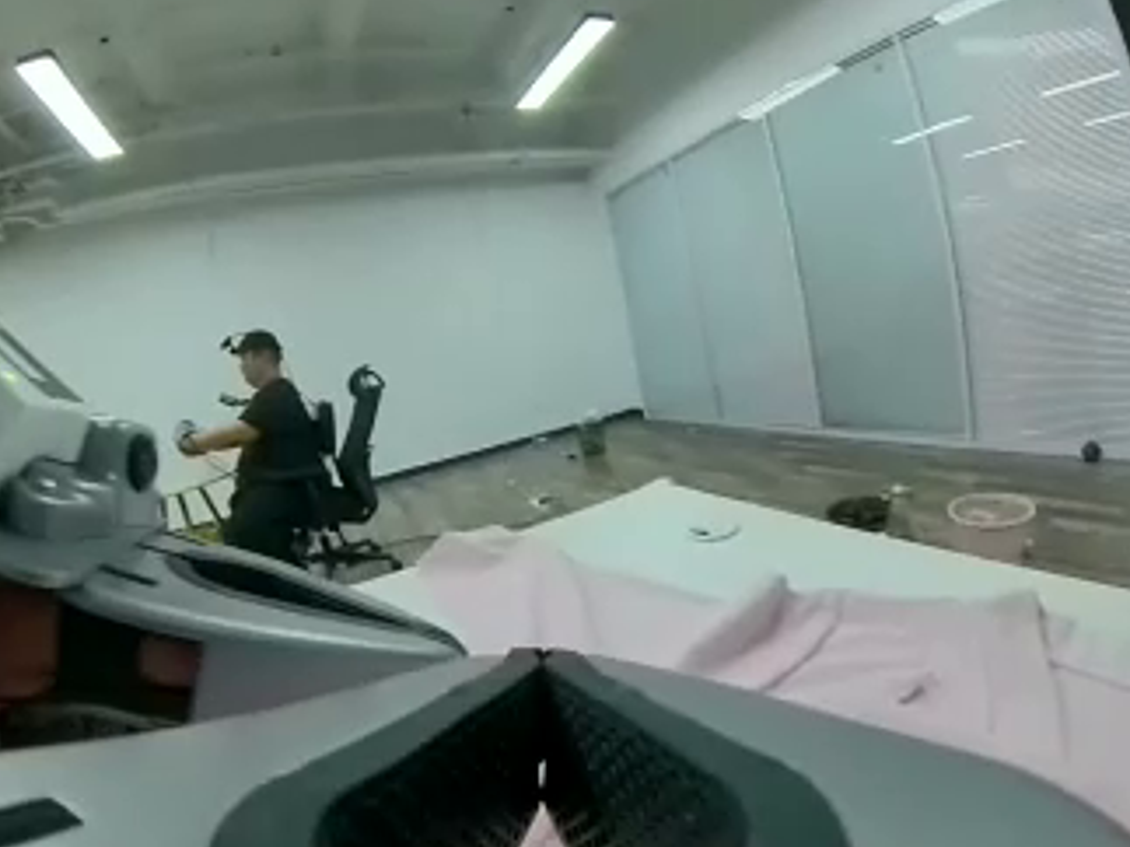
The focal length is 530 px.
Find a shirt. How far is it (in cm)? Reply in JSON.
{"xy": [288, 449], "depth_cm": 192.8}
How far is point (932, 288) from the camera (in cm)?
250.0
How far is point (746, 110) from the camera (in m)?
3.187
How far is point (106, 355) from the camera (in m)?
3.296
